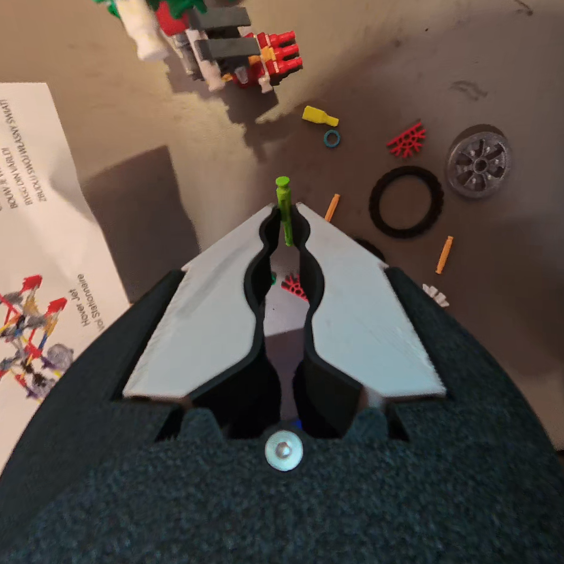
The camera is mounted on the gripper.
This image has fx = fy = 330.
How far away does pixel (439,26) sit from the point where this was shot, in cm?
Approx. 16 centimeters
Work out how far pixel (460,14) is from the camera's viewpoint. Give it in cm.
Approx. 15 centimeters
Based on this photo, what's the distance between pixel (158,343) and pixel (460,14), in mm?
Approx. 214 millimeters
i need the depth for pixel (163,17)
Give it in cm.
Approx. 8 centimeters
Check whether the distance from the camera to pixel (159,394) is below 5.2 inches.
Yes
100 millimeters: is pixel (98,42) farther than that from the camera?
Yes
